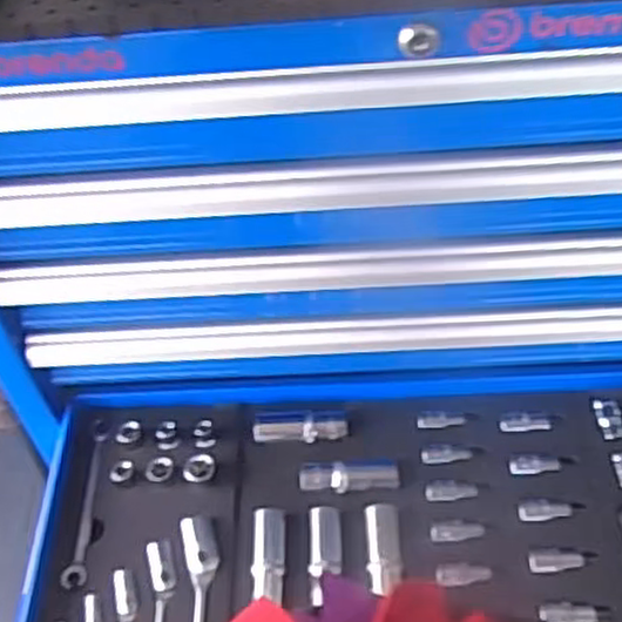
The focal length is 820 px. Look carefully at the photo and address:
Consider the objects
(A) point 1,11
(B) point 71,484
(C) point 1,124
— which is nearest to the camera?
(A) point 1,11

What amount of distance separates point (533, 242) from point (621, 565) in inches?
10.45

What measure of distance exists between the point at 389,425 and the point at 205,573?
0.627 ft

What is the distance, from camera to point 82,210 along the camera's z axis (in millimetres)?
616

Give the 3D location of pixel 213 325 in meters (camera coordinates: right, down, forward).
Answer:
(-0.092, 0.013, 0.772)

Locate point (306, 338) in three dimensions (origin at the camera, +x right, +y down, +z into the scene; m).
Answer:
(-0.004, 0.027, 0.814)

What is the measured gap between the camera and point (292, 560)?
646 mm

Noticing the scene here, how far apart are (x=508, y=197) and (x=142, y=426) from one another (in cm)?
36.8

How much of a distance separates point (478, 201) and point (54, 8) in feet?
1.334

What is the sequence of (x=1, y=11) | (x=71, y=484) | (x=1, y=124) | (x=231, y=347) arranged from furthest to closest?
(x=231, y=347), (x=71, y=484), (x=1, y=124), (x=1, y=11)

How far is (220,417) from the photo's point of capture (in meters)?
0.714

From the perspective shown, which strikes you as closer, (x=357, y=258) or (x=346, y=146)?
(x=346, y=146)

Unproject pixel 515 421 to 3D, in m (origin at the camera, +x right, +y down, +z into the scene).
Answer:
(0.172, 0.093, 0.706)

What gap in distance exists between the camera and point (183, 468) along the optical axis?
68.9 centimetres

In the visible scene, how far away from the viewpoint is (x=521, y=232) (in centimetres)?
72.0

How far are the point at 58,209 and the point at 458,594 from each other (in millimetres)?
406

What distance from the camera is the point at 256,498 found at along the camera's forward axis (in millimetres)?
678

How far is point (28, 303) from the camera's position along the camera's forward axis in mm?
624

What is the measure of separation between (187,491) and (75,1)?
40.4cm

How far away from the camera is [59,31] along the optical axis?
1.362 feet

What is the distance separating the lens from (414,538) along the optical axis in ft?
2.128

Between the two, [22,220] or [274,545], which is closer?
[22,220]
